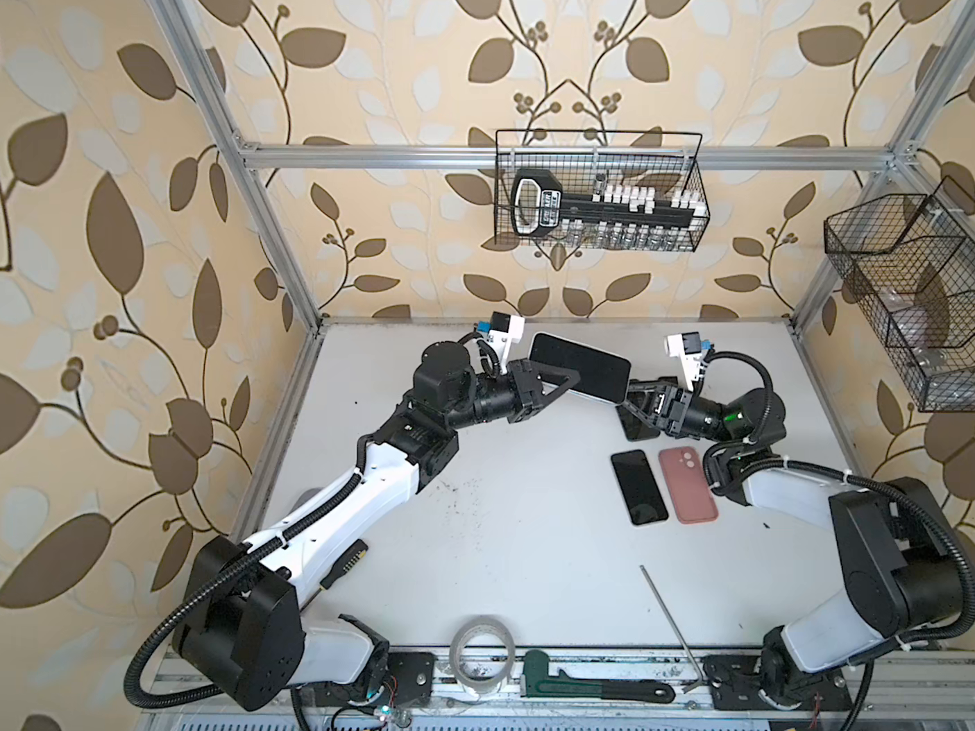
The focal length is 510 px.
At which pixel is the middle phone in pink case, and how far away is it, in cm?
(643, 501), 93.3 cm
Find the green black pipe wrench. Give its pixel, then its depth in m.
(537, 682), 0.739 m
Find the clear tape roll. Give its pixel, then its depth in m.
(483, 686), 0.730 m
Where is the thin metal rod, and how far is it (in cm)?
(699, 675), 75.5 cm
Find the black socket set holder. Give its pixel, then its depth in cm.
(538, 207), 85.1 cm
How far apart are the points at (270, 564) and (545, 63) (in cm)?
81.4
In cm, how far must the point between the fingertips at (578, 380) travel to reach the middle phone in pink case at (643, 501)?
34.9
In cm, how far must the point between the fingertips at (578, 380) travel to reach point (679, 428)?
15.1
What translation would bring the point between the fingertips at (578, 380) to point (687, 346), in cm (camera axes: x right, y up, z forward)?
15.7, 4.8, 2.1
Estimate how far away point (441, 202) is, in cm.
102.4
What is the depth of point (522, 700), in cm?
73.7
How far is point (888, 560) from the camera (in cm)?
46.2
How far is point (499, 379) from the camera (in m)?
0.667
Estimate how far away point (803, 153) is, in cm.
92.0
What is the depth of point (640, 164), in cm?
92.2
